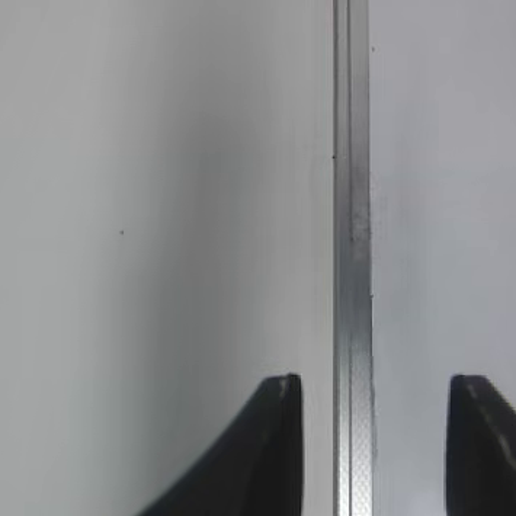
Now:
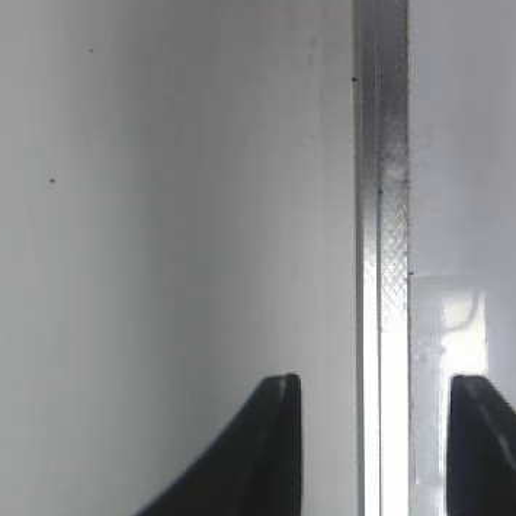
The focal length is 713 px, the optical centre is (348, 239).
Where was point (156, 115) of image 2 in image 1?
[199, 189]
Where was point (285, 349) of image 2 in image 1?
[277, 358]
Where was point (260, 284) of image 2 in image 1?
[265, 305]
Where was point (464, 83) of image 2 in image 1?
[405, 170]
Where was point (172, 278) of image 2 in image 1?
[201, 300]
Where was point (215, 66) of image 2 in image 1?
[241, 158]
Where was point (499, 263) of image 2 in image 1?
[433, 290]
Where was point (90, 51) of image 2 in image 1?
[158, 148]
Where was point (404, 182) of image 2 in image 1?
[367, 233]
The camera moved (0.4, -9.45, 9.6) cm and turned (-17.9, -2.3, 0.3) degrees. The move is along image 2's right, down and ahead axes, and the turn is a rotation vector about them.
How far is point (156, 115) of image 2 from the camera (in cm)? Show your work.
Same point in image 1: (199, 189)
Lens distortion: small
With the camera's turn undone = (199, 189) rotated by (17.9, 2.3, -0.3) degrees = (218, -46)
Parallax in y = -46 - 115 = -161 px
Pixels from centre = -46 - 239 = -285 px
Depth = (focal length * move down - pixels from centre * move ahead) / parallax = (713 * (-9.45) - (-285) * 9.6) / (-161) = (-6737.85 - (-2736)) / (-161) = -4001.85 / (-161) = 24.9 cm
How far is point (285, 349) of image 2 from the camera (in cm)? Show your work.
Same point in image 1: (277, 358)
Lens distortion: small
With the camera's turn undone = (277, 358) rotated by (17.9, 2.3, -0.3) degrees = (306, 134)
Parallax in y = 134 - 349 = -215 px
Pixels from centre = 134 - 239 = -105 px
Depth = (focal length * move down - pixels from centre * move ahead) / parallax = (713 * (-9.45) - (-105) * 9.6) / (-215) = (-6737.85 - (-1008)) / (-215) = -5729.85 / (-215) = 26.7 cm
